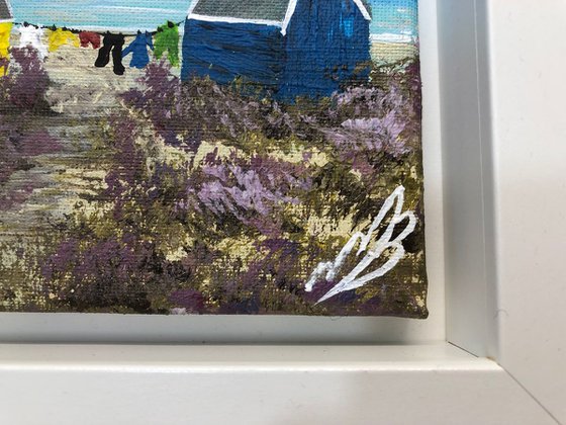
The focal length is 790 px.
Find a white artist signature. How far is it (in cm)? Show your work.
Position in the image: (371, 252)
Opposite edges: (316, 302), (411, 211)
Span in the image = √((411 - 316)² + (302 - 211)²) = 132 px
Physical span ≈ 2.9 cm
Distance = focal length × physical span / span in the image = 790 × 2.9 / 132 = 17.4 cm
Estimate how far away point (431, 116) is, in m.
0.196
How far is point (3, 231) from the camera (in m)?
0.176
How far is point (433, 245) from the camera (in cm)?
19.4
